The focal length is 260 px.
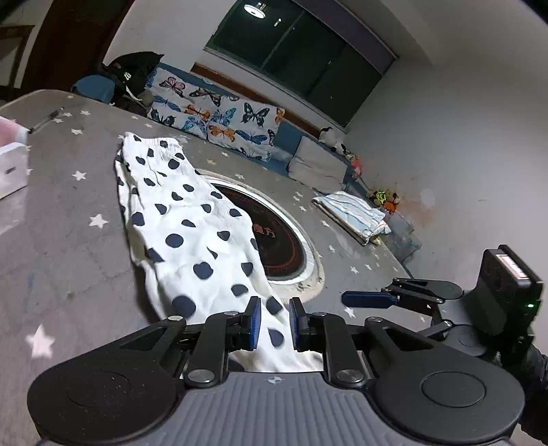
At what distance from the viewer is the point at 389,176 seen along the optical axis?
2273mm

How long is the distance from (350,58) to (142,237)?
3.210m

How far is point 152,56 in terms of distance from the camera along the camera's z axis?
1.312 m

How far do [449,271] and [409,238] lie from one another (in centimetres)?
41.7

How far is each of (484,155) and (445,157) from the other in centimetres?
38.0

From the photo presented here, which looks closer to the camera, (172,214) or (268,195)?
(172,214)

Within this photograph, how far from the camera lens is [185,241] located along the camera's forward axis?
27.3 cm

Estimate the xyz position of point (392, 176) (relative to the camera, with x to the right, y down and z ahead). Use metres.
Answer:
(1.120, -0.621, 2.240)

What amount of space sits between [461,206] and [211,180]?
1938 millimetres

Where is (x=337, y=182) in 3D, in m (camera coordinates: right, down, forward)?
(0.574, -0.551, 2.323)

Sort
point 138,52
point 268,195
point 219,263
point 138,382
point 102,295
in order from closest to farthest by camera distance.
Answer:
point 138,382 → point 102,295 → point 219,263 → point 268,195 → point 138,52

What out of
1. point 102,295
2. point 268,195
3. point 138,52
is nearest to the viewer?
point 102,295

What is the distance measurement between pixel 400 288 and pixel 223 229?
9.38 inches

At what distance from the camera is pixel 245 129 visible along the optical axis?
1.837 m

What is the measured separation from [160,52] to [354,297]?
2.167m

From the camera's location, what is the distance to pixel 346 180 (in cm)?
243.8

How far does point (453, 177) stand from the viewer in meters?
1.692

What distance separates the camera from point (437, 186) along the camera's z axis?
1.808 metres

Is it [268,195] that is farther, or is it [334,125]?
[334,125]

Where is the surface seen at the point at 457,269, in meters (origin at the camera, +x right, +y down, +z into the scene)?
(1.331, 0.217, 1.536)

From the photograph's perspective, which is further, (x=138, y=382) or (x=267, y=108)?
(x=267, y=108)

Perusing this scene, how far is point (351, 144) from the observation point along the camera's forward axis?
9.224 feet

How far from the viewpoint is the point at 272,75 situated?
7.754 ft
